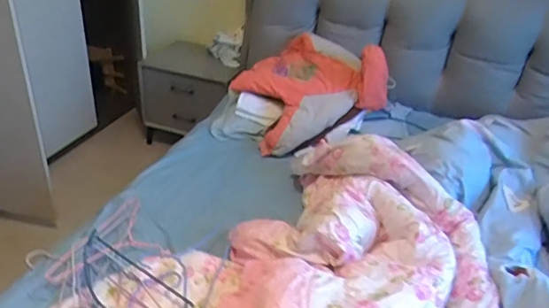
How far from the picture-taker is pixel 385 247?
1.195m

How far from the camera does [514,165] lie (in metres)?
1.535

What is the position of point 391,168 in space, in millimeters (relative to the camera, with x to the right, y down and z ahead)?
(322, 40, 1371)

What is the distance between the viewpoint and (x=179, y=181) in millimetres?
1579

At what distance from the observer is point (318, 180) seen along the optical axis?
4.928ft

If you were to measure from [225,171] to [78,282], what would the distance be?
611 mm

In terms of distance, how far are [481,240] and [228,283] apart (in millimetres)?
645

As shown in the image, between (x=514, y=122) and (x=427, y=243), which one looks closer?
(x=427, y=243)

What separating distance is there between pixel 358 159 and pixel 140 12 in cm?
138.4

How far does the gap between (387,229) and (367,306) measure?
1.053ft

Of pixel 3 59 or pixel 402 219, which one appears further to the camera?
pixel 3 59

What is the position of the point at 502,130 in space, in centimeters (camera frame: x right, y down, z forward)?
(74.2, -7.6, 162.8)

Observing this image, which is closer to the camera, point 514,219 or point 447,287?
point 447,287

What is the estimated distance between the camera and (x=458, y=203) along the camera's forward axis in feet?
4.326

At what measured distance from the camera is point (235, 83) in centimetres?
186.3

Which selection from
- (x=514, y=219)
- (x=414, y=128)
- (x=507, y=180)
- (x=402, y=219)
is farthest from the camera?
(x=414, y=128)

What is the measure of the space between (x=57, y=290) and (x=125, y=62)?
1.697 metres

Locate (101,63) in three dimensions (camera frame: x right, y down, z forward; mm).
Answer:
(-933, -489, 2694)

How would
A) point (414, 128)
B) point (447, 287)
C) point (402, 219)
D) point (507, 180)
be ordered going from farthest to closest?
point (414, 128) > point (507, 180) > point (402, 219) > point (447, 287)

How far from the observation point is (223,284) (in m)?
1.131

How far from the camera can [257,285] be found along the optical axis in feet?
3.397

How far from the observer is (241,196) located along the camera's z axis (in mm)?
1579

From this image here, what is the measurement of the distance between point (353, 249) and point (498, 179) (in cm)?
61.8
